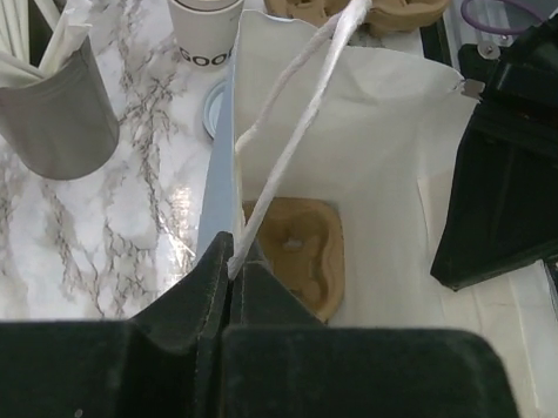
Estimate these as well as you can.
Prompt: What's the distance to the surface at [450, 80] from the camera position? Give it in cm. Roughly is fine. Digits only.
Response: 24

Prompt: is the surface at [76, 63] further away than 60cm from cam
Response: no

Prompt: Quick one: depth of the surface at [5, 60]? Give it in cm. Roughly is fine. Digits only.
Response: 30

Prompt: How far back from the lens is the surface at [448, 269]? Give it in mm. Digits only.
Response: 223

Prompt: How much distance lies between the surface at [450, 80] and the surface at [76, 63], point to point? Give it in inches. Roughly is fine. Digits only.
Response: 10

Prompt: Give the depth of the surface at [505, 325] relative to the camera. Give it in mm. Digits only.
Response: 209

